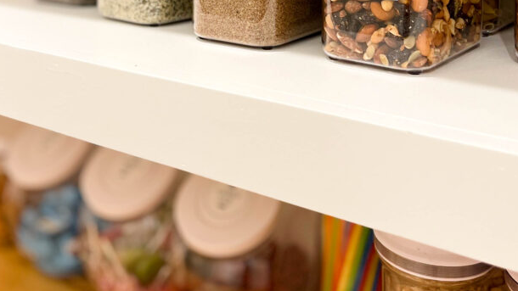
| the small jar with red contents at 242,268 depth estimate | 113.2 cm. |
| the white container lid at 223,218 depth estimate | 116.3 cm. |
| the point at 334,125 depth estimate | 77.9 cm. |
| the point at 1,170 depth estimate | 141.9 cm. |
| the point at 248,290 depth estimate | 113.1 cm. |
| the point at 160,94 depth estimate | 85.4 cm. |
